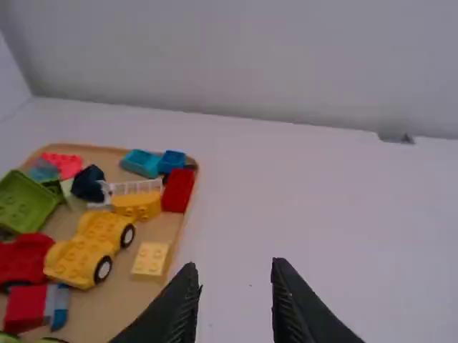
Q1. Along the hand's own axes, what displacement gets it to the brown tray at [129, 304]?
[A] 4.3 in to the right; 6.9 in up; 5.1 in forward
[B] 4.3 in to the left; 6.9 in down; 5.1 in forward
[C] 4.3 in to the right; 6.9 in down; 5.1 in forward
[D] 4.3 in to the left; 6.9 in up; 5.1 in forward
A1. [B] 4.3 in to the left; 6.9 in down; 5.1 in forward

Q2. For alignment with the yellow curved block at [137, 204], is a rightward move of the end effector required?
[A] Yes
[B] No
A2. [B] No

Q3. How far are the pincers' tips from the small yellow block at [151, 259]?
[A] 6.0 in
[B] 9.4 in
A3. [B] 9.4 in

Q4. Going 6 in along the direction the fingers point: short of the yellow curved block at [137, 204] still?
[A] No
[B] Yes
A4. [B] Yes

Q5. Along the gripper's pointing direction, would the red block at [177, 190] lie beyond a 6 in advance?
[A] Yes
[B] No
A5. [A] Yes

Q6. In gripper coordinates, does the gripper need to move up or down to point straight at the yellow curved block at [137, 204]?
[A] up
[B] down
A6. [B] down

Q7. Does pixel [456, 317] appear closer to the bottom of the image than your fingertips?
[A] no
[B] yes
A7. [B] yes

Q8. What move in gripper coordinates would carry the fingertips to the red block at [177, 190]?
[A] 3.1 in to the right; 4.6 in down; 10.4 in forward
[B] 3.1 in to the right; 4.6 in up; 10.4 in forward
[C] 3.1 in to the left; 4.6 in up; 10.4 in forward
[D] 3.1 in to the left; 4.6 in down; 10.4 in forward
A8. [D] 3.1 in to the left; 4.6 in down; 10.4 in forward

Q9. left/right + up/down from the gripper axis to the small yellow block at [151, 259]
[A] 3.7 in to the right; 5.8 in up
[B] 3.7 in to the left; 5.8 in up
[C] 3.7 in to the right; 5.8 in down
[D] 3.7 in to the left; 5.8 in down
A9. [D] 3.7 in to the left; 5.8 in down

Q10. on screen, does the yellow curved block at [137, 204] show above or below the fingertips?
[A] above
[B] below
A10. [A] above

